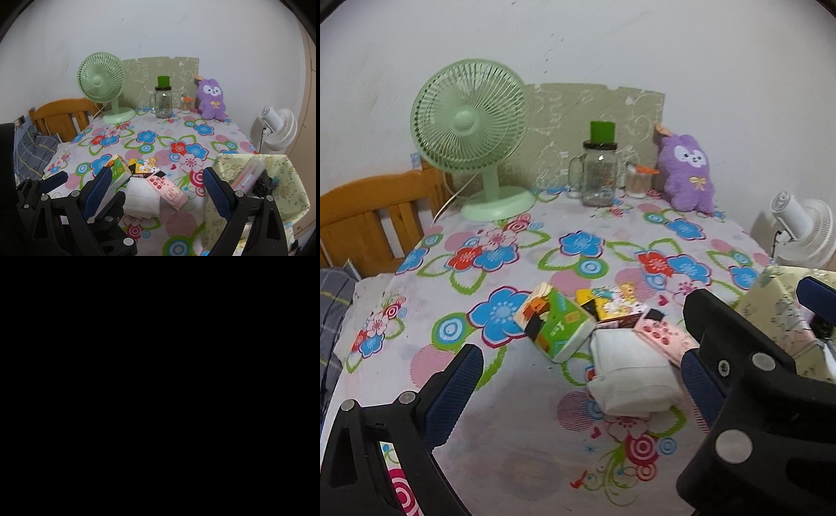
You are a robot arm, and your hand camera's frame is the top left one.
<question>Along the viewing direction, how far away is the yellow cartoon pack at pixel [144, 164] (millimetres)? Tell me briefly.</question>
<answer>277 mm.</answer>
<question>How far away from the viewer does the point at [153, 106] sit (millimetres)? Tell me briefly.</question>
<answer>661 mm from the camera.</answer>
<question>Along the viewing direction, how far away is the point at [248, 150] (millimetres)? Answer in a sentence.</question>
<answer>The depth is 318 mm.</answer>
<question>How far into the scene is the point at [196, 99], counting from the camera (millimetres)? Tell me briefly.</question>
<answer>About 617 mm.</answer>
<question>Measured from the camera, is the point at [114, 212] farther than the point at [154, 72]? Return a boolean.</question>
<answer>false</answer>
